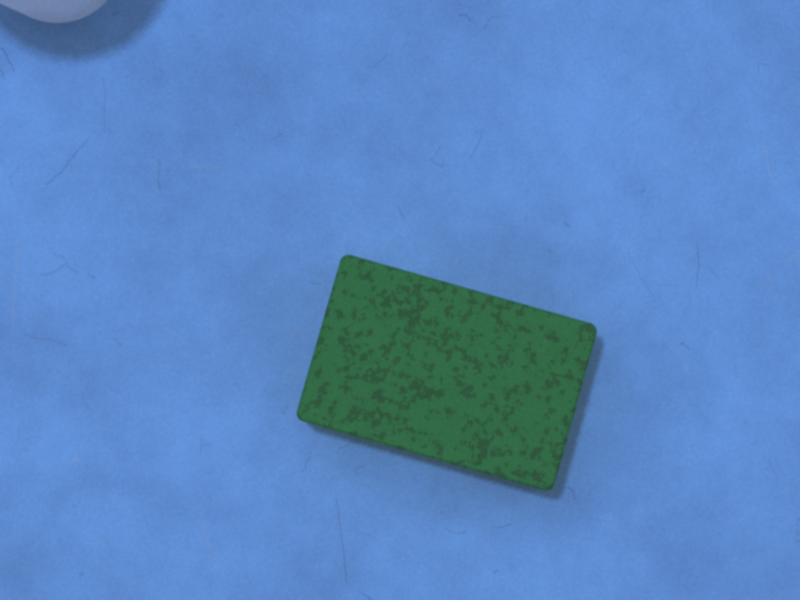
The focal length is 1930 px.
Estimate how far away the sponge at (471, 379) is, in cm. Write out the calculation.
Real size ≈ 10.3 cm
Edge pixels: (319, 336), (575, 409)
Apparent size = √((575 − 319)² + (409 − 336)²) = 266 px
Depth = focal length × real size ÷ apparent size = 1930 × 10.3 ÷ 266 = 74.7 cm
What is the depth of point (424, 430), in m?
0.741
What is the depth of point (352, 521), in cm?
77.2
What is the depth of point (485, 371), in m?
0.742
